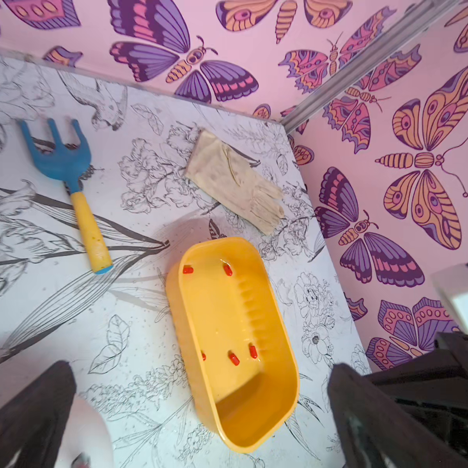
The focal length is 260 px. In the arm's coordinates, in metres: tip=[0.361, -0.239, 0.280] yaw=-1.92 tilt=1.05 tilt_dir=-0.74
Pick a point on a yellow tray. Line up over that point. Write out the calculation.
Yellow tray: pixel (224, 309)
Going straight down, the gripper lands at: (70, 372)
Error right in the picture ~ 0.217 m
Error up in the picture ~ 0.087 m
Picture right, in the arm's axes = (cos(yaw), sin(yaw)) = (cos(-1.92), sin(-1.92)) = (-0.342, -0.940)
Picture up, in the arm's axes = (-sin(yaw), cos(yaw)) = (0.940, -0.342)
Move = error right * picture right + error up * picture up = 0.217 * (-0.342, -0.940) + 0.087 * (0.940, -0.342) = (0.008, -0.234) m
New position = tip + move = (0.361, -0.239) + (0.008, -0.234) = (0.369, -0.473) m
Length of the move = sqrt(0.008**2 + (-0.234)**2) = 0.234 m
Lined up to begin with (within 0.02 m)? 0.234 >= 0.02, so no
